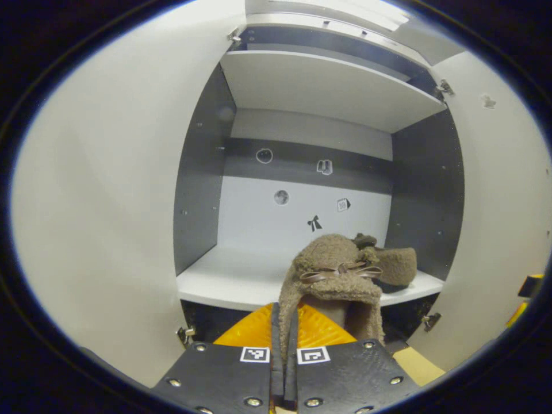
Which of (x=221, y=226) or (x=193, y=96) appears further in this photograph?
(x=221, y=226)

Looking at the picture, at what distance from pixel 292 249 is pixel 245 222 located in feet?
0.519

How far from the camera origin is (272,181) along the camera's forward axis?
0.480 m

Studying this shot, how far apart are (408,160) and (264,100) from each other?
0.460m

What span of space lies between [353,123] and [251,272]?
1.823ft

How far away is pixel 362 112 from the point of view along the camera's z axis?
423 mm

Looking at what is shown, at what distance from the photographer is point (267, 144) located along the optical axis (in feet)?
1.545

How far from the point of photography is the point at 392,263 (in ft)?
0.771

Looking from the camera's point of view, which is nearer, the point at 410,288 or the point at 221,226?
the point at 410,288

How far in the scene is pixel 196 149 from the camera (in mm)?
281

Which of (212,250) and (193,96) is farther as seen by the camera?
(212,250)

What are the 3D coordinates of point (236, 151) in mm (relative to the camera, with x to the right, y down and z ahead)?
(-107, -169, 465)

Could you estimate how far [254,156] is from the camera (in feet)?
1.542

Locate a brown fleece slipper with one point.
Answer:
(336, 276)

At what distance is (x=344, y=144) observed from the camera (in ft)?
1.621

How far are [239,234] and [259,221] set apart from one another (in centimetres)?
6.7

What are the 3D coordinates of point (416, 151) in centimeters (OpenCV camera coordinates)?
(39.5, -18.0, 38.4)

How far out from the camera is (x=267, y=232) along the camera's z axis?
1.609ft
